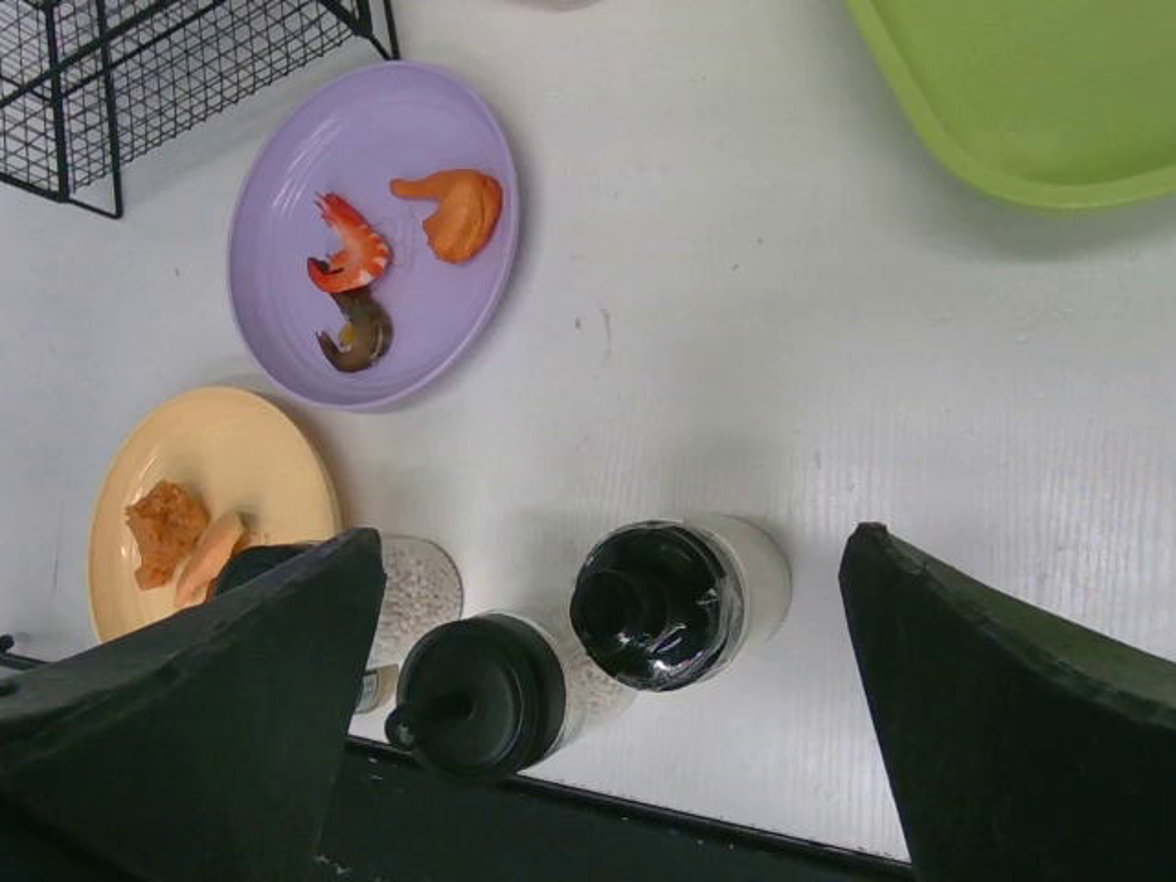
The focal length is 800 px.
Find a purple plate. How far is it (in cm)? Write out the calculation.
Position in the image: (392, 124)
Edges: (295, 393), (453, 76)
Apparent size = √((453 - 295)² + (393 - 76)²) = 354 px
Actual size ≈ 19.8 cm
Depth = focal length · actual size / apparent size = 800 · 19.8 / 354 = 44.7 cm
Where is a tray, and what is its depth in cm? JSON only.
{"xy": [1085, 101], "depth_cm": 33.2}
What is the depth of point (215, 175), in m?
0.521
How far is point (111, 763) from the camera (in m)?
0.070
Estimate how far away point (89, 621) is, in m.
0.529
